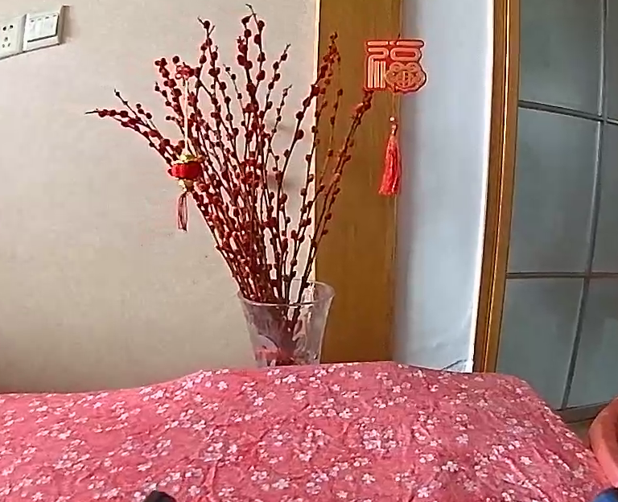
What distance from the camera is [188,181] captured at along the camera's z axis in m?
0.469

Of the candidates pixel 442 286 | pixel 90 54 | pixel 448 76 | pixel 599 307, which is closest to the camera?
pixel 90 54

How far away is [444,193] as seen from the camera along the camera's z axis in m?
0.997

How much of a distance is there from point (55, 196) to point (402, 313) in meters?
0.773

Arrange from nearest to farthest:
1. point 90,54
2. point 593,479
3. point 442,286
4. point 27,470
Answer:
point 593,479 → point 27,470 → point 90,54 → point 442,286

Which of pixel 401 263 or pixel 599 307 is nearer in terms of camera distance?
pixel 401 263

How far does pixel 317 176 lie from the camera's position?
0.953 metres

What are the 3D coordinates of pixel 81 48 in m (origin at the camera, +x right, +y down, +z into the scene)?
(-0.457, -0.421, 0.858)

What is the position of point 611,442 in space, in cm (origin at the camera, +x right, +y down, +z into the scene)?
(24.8, 15.0, 32.9)

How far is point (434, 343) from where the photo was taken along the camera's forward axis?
106.3 cm

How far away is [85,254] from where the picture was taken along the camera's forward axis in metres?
0.940

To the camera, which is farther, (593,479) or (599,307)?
(599,307)

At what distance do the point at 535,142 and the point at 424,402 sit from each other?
1138 mm

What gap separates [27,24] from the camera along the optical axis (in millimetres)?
828

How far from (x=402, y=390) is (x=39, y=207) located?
824 mm

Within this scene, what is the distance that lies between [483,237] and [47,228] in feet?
2.980

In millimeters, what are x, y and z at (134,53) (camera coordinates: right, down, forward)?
(-345, -397, 875)

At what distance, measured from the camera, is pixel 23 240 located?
3.004ft

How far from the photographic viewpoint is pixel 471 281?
1.042 meters

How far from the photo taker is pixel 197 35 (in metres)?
0.884

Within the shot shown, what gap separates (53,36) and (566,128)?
1351 mm

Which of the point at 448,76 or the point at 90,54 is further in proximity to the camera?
the point at 448,76

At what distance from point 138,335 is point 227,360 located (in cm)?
19.9
